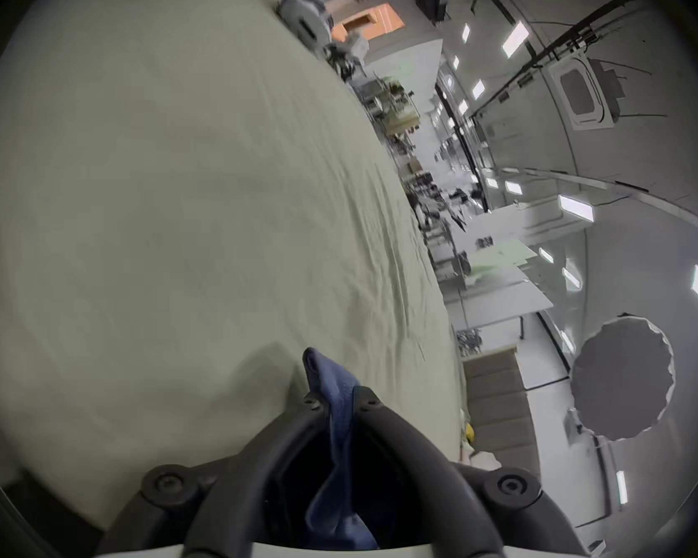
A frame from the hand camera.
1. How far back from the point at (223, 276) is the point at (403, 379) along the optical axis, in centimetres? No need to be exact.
19 cm
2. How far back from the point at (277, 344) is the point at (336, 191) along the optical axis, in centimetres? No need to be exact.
14 cm
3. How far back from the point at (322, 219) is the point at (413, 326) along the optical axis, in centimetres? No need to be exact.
19 cm
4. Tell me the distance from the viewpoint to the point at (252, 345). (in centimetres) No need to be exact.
11 cm
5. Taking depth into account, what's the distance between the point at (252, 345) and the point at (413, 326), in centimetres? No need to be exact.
35 cm
